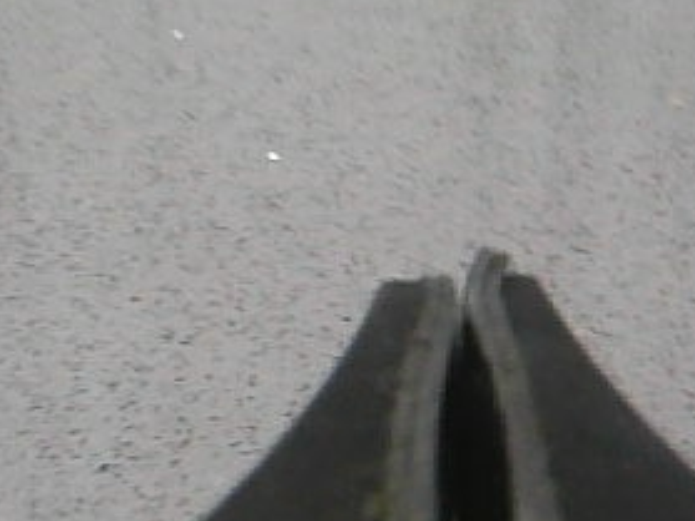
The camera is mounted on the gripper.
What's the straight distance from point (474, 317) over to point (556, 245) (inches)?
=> About 11.1 inches.
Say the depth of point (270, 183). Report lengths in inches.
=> That's 16.7 inches.
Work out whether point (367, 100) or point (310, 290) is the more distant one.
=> Farther: point (367, 100)
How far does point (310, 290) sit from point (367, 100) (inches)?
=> Best guess: 4.3 inches.
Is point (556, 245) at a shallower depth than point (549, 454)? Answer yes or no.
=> no
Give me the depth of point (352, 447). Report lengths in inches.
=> About 3.5 inches from the camera.
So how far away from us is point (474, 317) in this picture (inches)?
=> Depth: 4.4 inches.
